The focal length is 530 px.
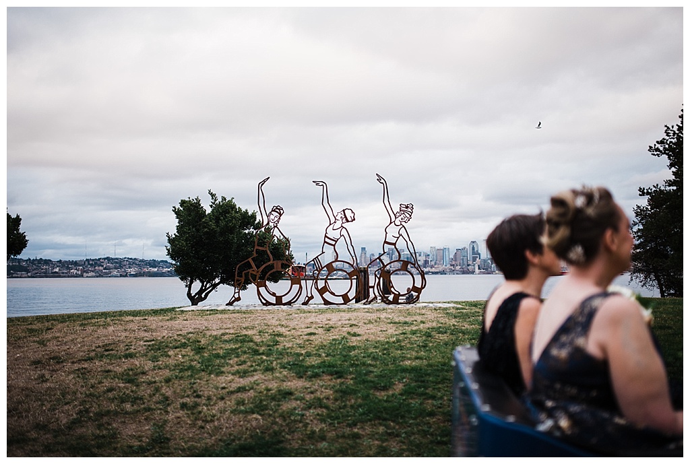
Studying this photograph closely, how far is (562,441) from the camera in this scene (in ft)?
5.75

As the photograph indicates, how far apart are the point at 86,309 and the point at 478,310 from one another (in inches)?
539

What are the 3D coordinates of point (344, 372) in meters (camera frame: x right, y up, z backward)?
(0.00, -1.67, -6.32)

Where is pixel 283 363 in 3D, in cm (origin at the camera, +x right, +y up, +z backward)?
(-79, -169, -684)

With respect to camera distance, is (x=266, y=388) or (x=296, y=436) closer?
(x=296, y=436)

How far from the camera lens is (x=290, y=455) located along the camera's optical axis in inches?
153

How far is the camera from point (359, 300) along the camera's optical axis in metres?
15.2

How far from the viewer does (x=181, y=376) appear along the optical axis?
6.28 m

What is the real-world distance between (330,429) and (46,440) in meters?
2.28

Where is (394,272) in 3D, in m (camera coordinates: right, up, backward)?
(1.37, -1.12, -14.70)

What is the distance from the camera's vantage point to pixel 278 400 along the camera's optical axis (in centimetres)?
523

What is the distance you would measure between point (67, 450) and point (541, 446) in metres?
3.75

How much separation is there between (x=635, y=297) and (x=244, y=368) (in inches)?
199

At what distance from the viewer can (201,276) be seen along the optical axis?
22672mm

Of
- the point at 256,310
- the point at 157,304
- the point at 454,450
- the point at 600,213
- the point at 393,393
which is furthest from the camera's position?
the point at 157,304

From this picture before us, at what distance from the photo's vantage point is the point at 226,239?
22.6m

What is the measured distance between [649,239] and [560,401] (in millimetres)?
21474

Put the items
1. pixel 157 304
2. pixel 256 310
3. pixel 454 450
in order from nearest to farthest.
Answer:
pixel 454 450 < pixel 256 310 < pixel 157 304

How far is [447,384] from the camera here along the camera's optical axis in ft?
18.8

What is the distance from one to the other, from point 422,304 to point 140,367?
9.28m

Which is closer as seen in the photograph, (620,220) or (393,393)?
(620,220)

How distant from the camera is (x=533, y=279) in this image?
251 cm

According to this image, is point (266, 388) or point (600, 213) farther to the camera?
point (266, 388)
